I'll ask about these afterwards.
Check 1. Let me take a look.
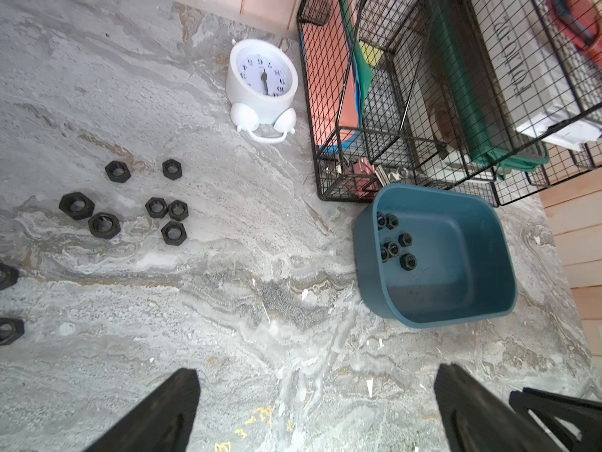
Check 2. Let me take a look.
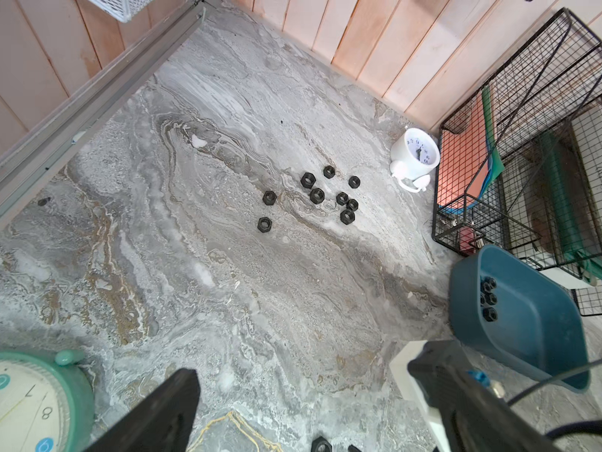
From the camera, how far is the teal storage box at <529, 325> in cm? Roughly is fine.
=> 44cm.
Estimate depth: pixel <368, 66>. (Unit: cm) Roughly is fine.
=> 54cm.
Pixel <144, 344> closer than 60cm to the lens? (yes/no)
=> Yes.
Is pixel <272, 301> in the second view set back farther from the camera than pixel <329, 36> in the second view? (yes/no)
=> No.
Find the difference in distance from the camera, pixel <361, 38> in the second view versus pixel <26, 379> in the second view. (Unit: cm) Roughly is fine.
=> 30cm.
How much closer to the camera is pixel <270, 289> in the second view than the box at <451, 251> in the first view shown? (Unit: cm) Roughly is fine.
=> 7cm.
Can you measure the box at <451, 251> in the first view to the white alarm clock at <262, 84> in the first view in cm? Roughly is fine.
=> 36cm.
